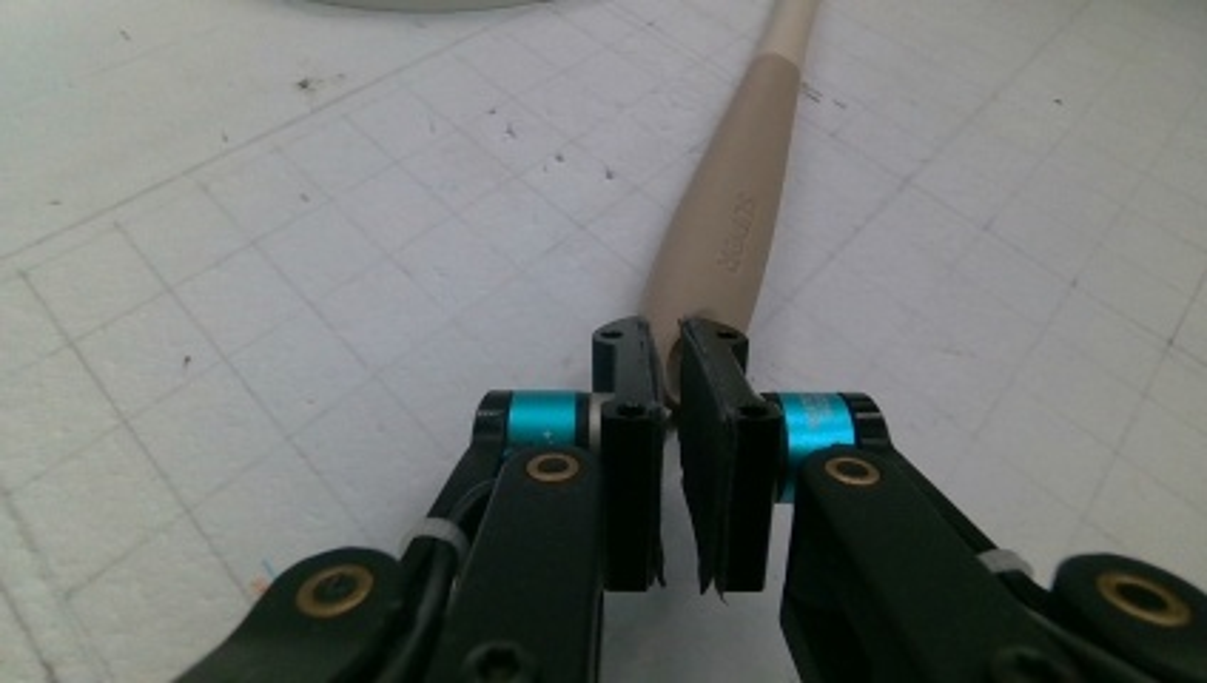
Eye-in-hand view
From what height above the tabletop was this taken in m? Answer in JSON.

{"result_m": 0.113}

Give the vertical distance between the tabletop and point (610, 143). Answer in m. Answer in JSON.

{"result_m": 0.000}

